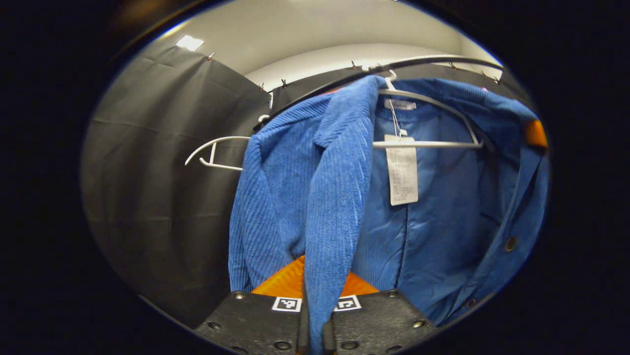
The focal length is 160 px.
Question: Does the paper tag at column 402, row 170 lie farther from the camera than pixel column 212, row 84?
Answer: nope

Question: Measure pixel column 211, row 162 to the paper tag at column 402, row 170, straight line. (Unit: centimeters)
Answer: 35.0 centimeters

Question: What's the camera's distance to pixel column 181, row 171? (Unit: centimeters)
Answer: 45.4 centimeters

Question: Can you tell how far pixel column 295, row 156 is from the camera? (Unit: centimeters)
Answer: 15.3 centimeters

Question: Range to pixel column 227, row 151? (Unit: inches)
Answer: 26.8 inches

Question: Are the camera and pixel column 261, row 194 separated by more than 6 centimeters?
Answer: yep

